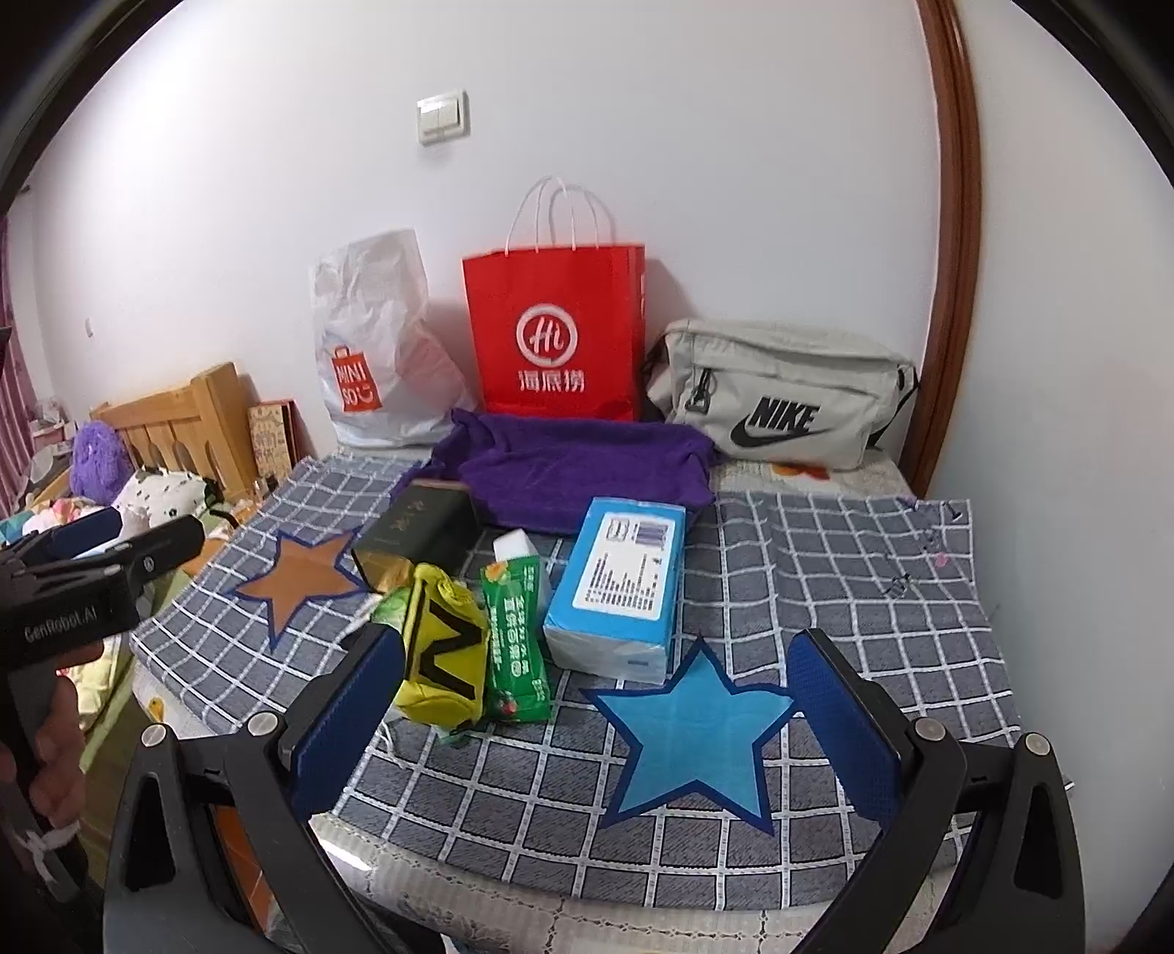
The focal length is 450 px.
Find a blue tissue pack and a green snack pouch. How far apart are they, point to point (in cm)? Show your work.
Blue tissue pack: at (609, 621), depth ≈ 31.2 cm
Green snack pouch: at (515, 687), depth ≈ 29.7 cm
Offset in the image plane ≈ 8.1 cm
Depth offset = 31.2 - 29.7 = 1.5 cm
Distance = √(offset in the image plane² + depth offset²) = √(8.1² + 1.5²) = 8.2 cm
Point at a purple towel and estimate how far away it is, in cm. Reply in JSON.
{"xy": [536, 472], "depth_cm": 58.6}
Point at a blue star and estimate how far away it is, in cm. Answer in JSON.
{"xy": [698, 733], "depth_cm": 28.0}
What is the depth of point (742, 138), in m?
0.47
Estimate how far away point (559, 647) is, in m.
0.32
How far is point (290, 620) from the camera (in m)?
0.39
